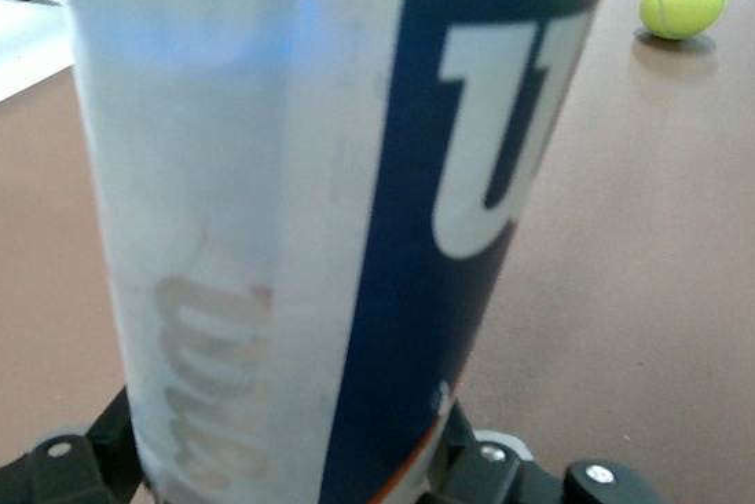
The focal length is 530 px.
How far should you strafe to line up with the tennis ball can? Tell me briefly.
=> Close to 0.011 metres to the right.
